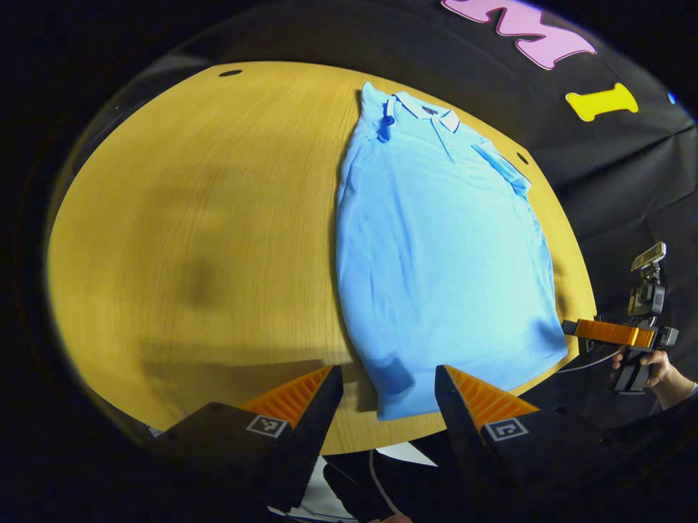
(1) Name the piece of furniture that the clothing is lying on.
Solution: a wooden table
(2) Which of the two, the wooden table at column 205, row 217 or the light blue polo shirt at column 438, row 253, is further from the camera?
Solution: The light blue polo shirt.
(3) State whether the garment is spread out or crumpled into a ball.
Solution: spread out flat
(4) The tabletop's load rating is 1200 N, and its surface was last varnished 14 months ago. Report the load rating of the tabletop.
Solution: The tabletop's load rating is 1200 N.
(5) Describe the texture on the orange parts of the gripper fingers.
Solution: ridged, with parallel ribs
